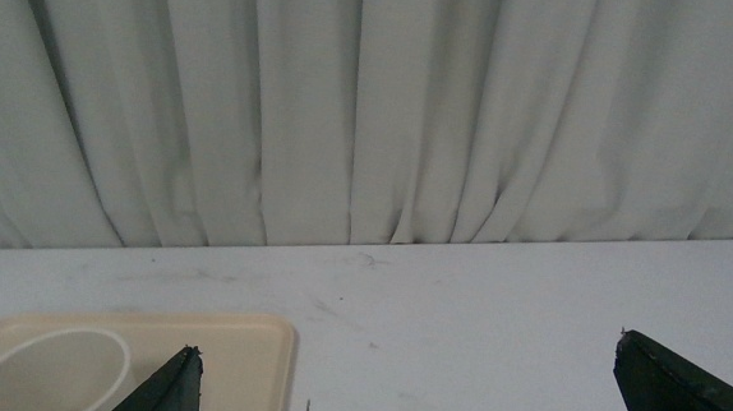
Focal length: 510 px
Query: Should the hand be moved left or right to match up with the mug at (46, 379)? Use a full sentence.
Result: To line up with the mug at (46, 379), the gripper must shift left.
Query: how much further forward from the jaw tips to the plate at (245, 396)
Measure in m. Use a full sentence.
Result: In the gripper's forward direction, the gap from the tips to the plate at (245, 396) measures 0.228 meters.
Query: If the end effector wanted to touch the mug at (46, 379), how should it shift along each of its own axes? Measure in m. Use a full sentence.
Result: In the gripper's frame, the offset from the fingertips to the mug at (46, 379) is 0.230 meters to the left, 0.209 meters down and 0.193 meters forward.
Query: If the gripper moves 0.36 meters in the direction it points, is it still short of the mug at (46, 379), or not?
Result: no
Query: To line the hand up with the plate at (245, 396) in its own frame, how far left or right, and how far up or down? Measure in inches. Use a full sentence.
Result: To center the plate at (245, 396) on the tool axis, the gripper moves 3.7 inches to the left and 10.3 inches down.
